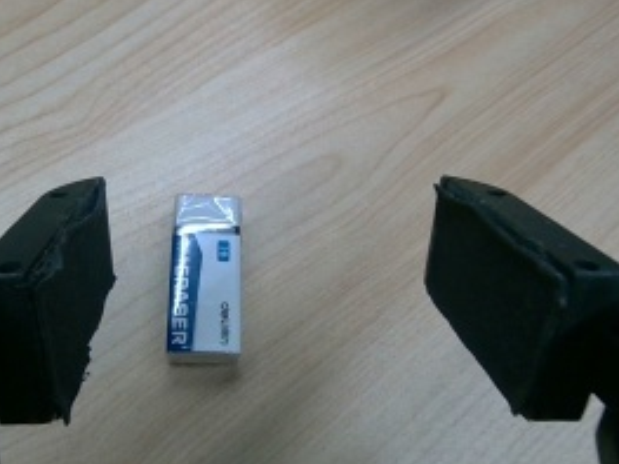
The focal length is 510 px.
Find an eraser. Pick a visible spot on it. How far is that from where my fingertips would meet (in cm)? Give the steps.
Where the fingertips would meet: pixel (258, 204), depth: about 10.8 cm
Eraser: pixel (205, 264), depth: about 12.7 cm
Forward = object depth - fingertip depth = 12.7 - 10.8 = 1.9 cm
Right of the fingertips: about -1.2 cm
Down from the fingertips: about 1.4 cm
Total distance = sqrt(forward^2 + right^2 + down^2) = sqrt(1.9^2 + (-1.2)^2 + 1.4^2) = 2.6 cm
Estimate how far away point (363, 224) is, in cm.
14.8
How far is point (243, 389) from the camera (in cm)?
12.6
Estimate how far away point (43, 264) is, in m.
0.074
